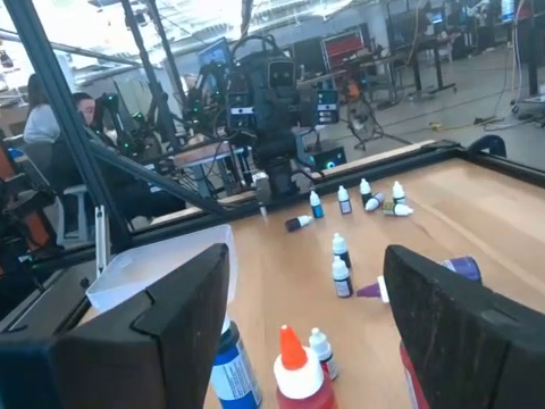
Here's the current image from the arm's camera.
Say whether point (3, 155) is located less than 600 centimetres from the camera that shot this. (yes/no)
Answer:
yes
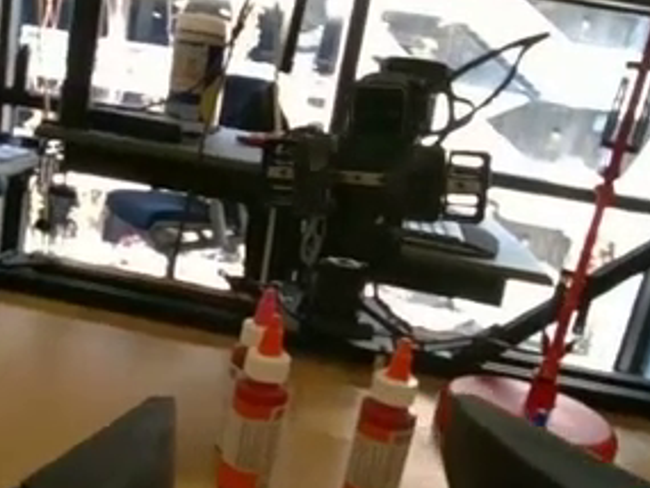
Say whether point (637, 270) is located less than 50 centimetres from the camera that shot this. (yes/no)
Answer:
no
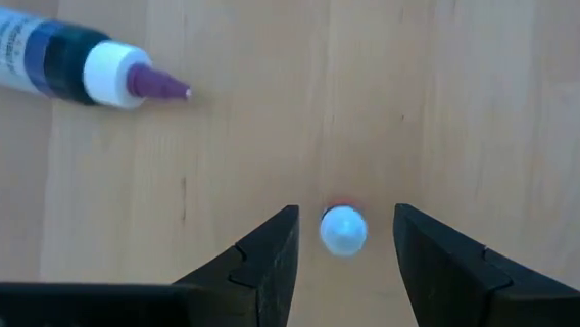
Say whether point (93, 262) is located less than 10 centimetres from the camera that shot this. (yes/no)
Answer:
no
